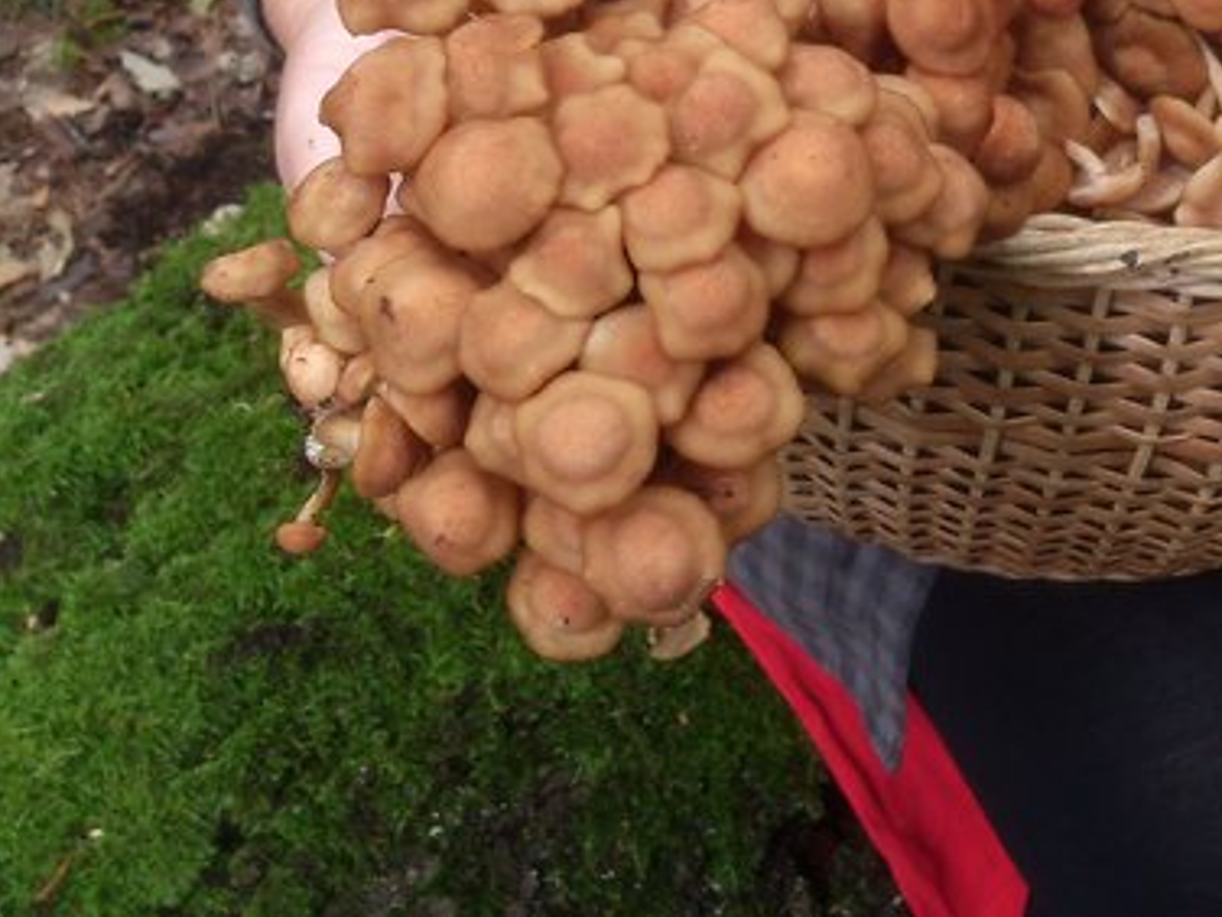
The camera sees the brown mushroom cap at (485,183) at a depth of eight hundred one millimetres.
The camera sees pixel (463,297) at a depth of eight hundred eight millimetres.
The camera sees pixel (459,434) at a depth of eight hundred twenty millimetres.
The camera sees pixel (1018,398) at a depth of nine hundred fifty-three millimetres.
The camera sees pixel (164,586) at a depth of one thousand three hundred eighty-eight millimetres.
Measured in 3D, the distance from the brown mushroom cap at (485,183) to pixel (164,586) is six hundred fifty-six millimetres.
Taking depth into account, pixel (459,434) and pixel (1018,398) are two hundred five millimetres apart.
